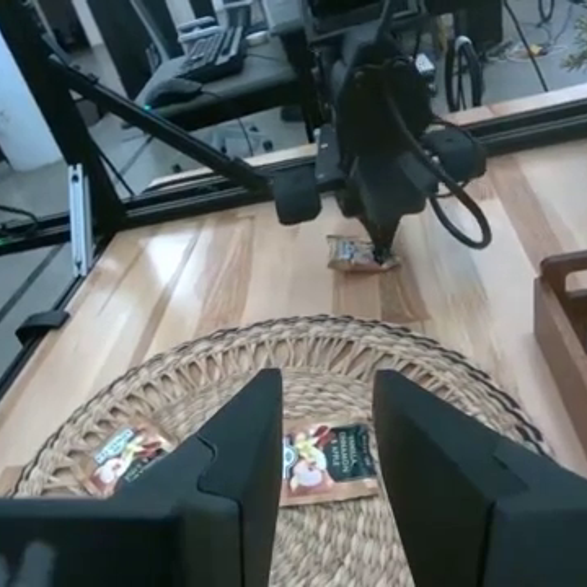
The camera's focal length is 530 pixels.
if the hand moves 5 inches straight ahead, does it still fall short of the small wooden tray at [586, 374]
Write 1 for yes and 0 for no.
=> 1
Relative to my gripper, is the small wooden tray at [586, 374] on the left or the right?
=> right
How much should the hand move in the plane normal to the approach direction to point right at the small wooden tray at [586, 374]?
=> 6.4 inches right, 3.5 inches down
